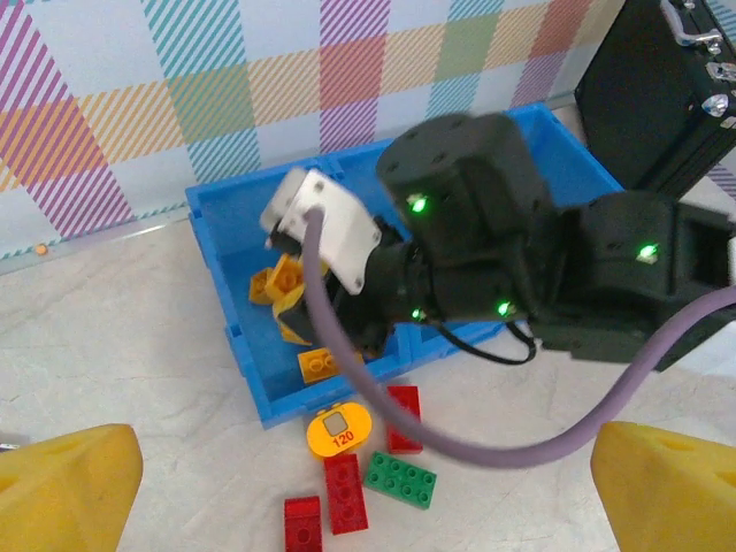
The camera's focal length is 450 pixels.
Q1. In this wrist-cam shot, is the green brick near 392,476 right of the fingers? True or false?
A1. True.

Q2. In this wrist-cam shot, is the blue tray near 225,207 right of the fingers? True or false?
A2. False.

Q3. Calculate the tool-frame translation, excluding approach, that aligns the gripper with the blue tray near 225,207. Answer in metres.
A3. Left by 0.147 m, down by 0.074 m.

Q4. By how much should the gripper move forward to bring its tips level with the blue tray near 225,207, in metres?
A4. 0.406 m.

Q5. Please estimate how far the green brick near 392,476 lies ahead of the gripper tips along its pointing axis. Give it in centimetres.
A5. 22.8 cm.

